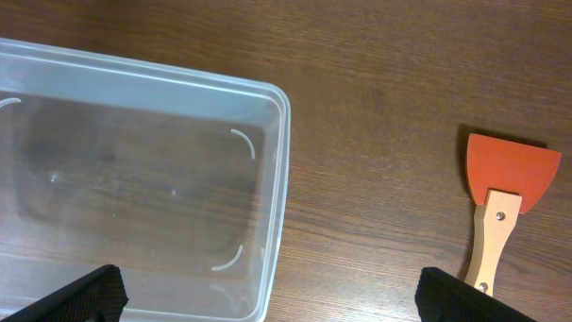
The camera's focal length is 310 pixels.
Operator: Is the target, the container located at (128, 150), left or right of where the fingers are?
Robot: Left.
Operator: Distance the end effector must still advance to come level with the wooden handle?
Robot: Roughly 0.194 m.
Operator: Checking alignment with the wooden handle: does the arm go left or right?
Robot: Right.
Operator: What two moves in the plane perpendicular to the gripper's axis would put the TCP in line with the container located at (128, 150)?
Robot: Left: 0.149 m and down: 0.046 m.
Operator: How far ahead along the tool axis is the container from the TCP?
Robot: Roughly 0.232 m.
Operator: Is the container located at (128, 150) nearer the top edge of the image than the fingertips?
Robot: Yes.
